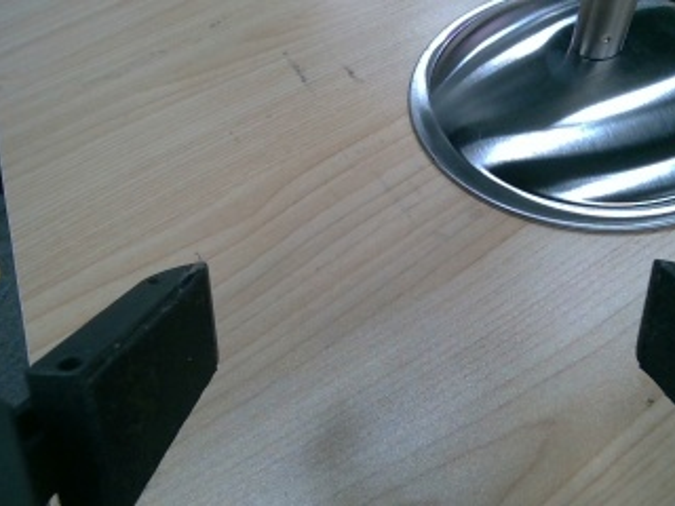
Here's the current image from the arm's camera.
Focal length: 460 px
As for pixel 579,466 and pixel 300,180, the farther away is pixel 300,180.
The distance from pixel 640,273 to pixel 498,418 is 0.07 meters.
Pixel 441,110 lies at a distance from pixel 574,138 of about 0.05 meters.
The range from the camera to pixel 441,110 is 0.19 meters.
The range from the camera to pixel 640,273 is 0.14 meters.
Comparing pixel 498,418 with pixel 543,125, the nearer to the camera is pixel 498,418.
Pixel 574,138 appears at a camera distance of 0.17 meters.
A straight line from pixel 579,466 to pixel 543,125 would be 0.12 meters long.
